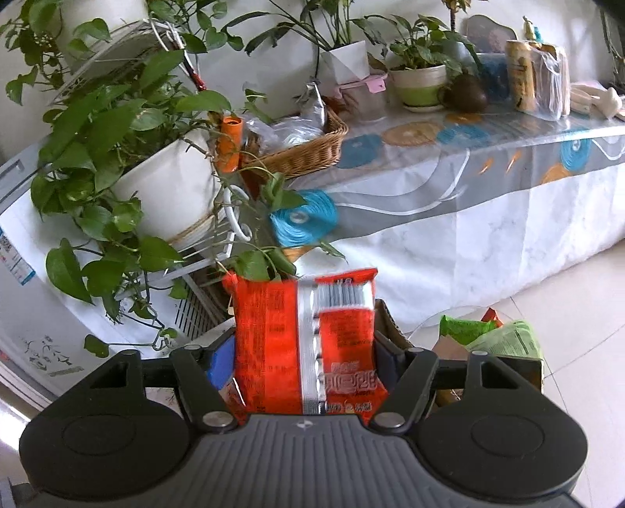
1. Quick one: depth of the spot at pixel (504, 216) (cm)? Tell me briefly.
From the lens, the spot at pixel (504, 216) is about 45.4 cm away.
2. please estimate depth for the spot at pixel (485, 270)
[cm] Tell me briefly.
The distance from the camera to the spot at pixel (485, 270) is 54.0 cm.
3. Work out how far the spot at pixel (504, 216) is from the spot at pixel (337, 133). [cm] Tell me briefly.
The spot at pixel (504, 216) and the spot at pixel (337, 133) are 35.2 cm apart.
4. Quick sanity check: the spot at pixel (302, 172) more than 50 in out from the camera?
No.
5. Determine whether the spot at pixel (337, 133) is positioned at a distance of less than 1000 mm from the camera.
Yes.
